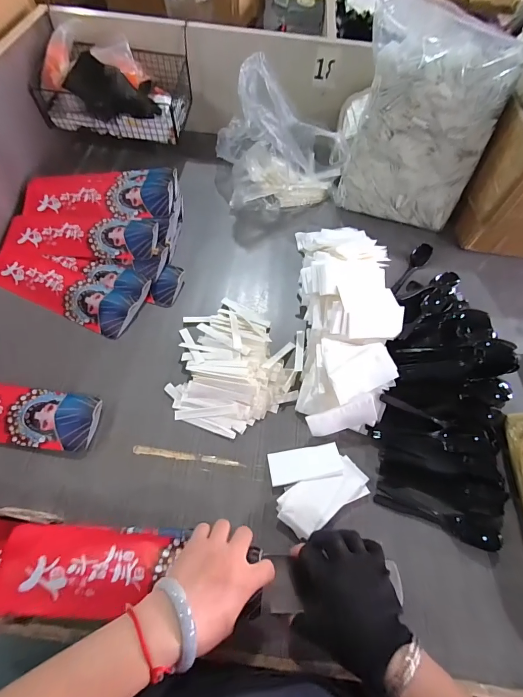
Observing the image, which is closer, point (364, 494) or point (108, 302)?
point (364, 494)

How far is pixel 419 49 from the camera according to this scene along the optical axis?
556mm

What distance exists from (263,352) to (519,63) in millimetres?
598

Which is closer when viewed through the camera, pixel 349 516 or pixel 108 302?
pixel 349 516

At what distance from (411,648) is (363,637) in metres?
0.043

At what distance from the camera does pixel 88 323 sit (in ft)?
1.856

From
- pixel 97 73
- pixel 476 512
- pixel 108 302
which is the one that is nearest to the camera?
pixel 476 512

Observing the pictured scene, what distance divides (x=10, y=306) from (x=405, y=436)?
2.088 ft

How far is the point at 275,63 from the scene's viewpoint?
695 millimetres

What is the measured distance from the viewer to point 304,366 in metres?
0.529

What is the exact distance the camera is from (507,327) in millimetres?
608

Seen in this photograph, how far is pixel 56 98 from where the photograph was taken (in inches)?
26.55

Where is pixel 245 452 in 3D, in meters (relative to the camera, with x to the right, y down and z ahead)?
(-0.022, 0.144, 0.484)

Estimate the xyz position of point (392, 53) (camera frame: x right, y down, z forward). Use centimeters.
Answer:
(21.5, -48.5, 57.6)

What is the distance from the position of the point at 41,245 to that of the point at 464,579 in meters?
0.810

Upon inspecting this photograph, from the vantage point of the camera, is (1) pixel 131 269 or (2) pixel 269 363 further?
(1) pixel 131 269

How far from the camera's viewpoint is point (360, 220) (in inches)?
28.50

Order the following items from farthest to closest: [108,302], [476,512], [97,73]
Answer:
[97,73] > [108,302] > [476,512]

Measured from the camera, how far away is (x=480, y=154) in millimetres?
615

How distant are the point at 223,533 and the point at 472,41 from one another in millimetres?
788

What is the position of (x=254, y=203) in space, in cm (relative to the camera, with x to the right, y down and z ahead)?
(-1.4, -29.7, 71.7)

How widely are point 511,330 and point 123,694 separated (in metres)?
0.701

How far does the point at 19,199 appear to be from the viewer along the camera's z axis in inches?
25.90
